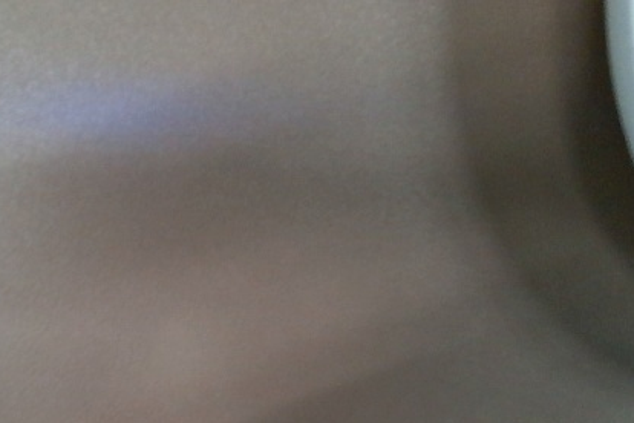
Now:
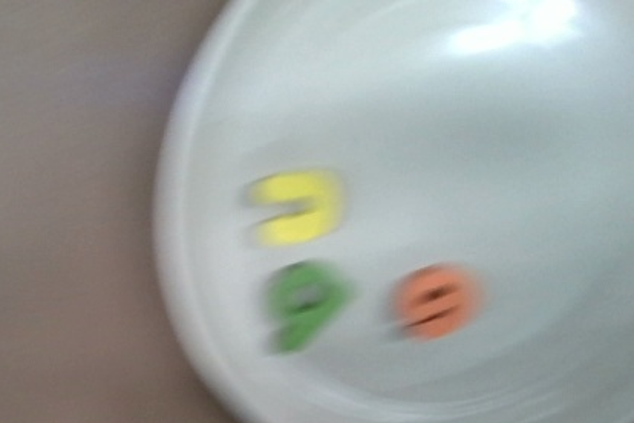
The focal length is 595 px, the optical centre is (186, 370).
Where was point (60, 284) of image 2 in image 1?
[308, 123]
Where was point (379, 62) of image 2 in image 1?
out of view
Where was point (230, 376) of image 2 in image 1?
out of view
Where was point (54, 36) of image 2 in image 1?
out of view
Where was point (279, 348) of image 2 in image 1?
out of view
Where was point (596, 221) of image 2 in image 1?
out of view
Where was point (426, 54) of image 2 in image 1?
out of view
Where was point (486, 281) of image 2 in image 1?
out of view
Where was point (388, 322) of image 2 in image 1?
out of view
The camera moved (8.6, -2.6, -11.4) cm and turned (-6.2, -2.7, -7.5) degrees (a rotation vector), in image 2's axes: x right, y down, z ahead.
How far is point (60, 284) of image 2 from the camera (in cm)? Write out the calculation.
Match in image 1: (308, 123)
Lens distortion: small
Corrected for the turn = (308, 123) rotated by (6.2, 2.7, 7.5) degrees = (382, 62)
Parallax in x = 382 - 60 = 322 px
Pixels from centre = 382 - 186 = 196 px
Depth = (focal length × move right - pixels from centre × move ahead) / parallax = (595 × 8.6 - 196 × (-11.4)) / 322 = (5117 - (-2234.4)) / 322 = 7351.4 / 322 = 22.8 cm
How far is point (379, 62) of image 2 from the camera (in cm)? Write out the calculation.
Match in image 1: out of view, so can't triangulate
Depth ≈ 18.8 cm
